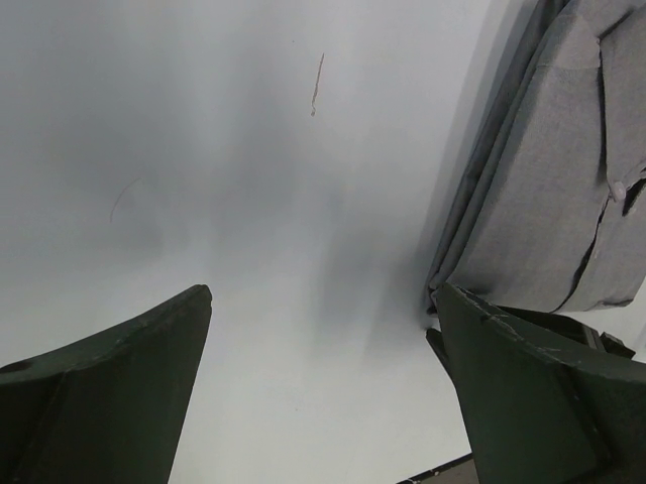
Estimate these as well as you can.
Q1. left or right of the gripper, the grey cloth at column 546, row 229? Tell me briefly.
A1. Measured against the claw, the grey cloth lies right.

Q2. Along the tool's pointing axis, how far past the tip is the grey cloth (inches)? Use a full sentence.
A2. The fingertips would draw even with the grey cloth after a forward move of 3.6 inches.

